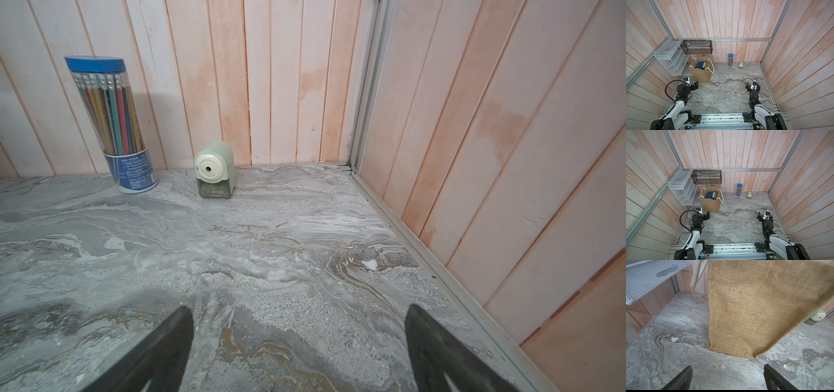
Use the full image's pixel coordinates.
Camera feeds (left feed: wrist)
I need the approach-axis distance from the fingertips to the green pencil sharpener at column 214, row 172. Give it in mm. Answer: 287 millimetres
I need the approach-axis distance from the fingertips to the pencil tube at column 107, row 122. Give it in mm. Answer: 288 millimetres
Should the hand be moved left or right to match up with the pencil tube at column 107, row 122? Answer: left
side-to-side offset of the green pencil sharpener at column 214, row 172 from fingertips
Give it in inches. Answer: 6.0 inches to the left
